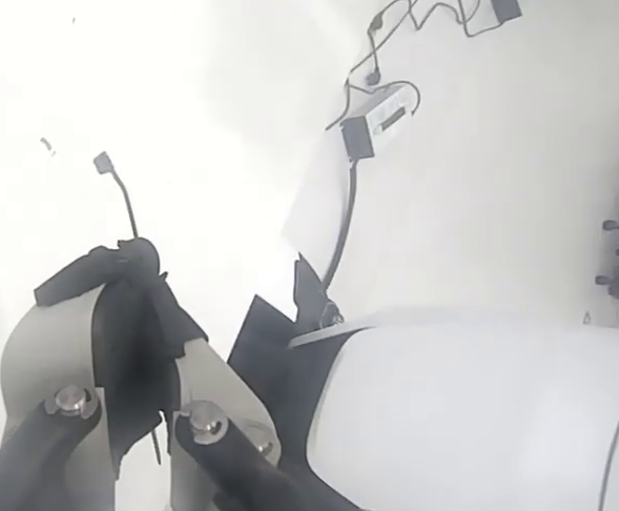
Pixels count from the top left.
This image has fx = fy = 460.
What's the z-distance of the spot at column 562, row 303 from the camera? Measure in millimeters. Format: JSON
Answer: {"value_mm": 3149}
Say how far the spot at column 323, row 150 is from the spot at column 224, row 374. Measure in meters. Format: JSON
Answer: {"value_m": 1.497}
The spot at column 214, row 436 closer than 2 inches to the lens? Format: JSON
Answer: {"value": false}
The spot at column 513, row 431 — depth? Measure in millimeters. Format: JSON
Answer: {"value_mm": 342}
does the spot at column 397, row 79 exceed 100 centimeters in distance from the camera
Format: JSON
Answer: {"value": true}
